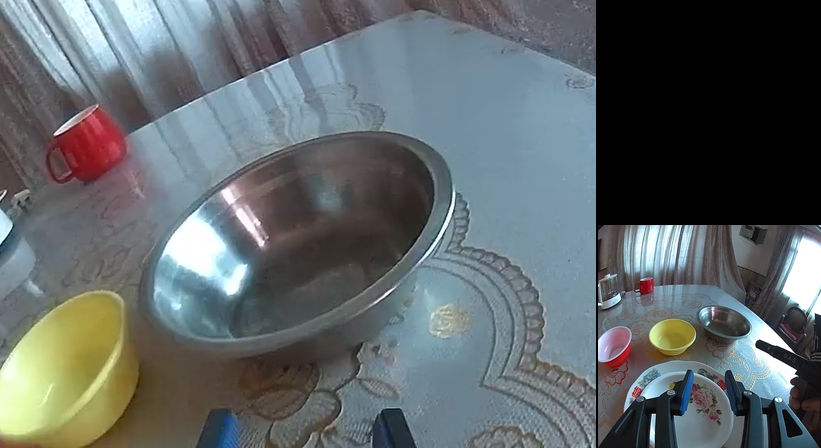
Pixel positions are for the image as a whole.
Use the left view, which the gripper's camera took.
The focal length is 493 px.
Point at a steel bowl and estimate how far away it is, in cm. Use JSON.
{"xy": [300, 245], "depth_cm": 30.3}
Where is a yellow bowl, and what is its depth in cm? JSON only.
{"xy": [65, 373], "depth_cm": 31.0}
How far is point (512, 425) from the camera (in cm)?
18.4
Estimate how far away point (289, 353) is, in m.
0.230
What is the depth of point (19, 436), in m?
0.230
